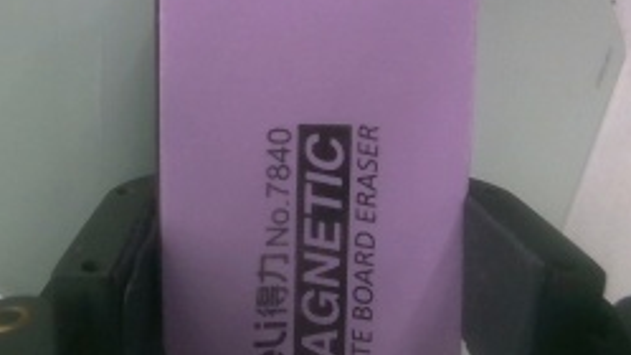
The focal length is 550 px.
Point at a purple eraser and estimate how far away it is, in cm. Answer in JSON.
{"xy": [320, 3], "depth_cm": 7.6}
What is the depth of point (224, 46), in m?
0.074
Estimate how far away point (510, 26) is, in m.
0.181
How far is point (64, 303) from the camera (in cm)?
6.5
